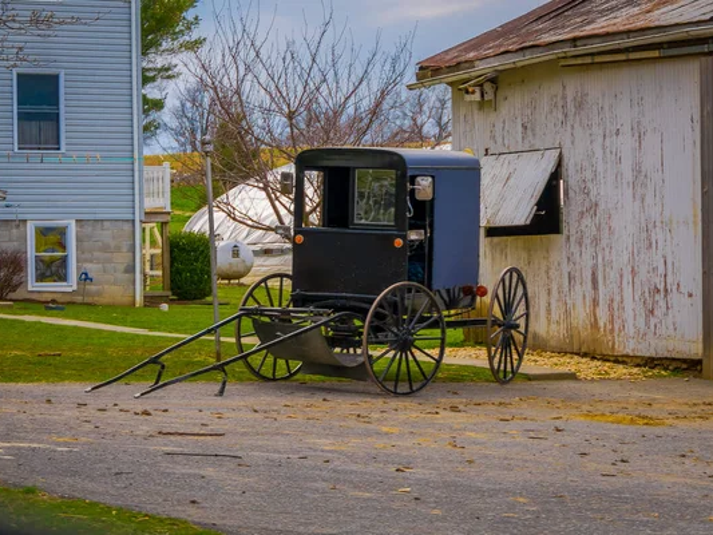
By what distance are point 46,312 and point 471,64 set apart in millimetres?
10738

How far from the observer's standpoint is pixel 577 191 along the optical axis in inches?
730

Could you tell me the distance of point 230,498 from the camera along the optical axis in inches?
319

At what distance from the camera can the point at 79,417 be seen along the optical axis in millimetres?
11420

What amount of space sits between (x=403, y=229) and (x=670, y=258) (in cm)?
454

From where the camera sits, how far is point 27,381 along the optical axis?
1442 centimetres

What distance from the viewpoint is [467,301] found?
50.6ft

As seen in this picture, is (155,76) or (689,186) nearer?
(689,186)

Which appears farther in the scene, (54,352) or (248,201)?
(248,201)

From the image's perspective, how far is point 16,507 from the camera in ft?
24.1

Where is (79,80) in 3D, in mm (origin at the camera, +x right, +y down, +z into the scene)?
(-6016, -4055, 30428)

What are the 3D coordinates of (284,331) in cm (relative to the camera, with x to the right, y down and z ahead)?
(-73, 65, 1425)

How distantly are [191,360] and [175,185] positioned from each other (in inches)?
1547

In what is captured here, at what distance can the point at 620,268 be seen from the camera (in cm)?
1792

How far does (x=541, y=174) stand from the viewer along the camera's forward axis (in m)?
18.7

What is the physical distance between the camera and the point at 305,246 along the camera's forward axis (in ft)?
48.9

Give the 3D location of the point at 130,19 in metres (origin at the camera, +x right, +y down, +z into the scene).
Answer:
(-4.95, -5.43, 30.65)

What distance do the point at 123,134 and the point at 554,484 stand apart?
23.4 meters

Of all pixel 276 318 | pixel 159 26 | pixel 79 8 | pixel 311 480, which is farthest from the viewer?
pixel 159 26

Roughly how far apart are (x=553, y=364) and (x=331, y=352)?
16.8ft

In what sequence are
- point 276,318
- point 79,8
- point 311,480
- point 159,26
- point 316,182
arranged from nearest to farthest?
point 311,480 < point 276,318 < point 316,182 < point 79,8 < point 159,26

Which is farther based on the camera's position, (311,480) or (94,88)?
(94,88)

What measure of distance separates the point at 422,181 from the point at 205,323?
11.9 meters
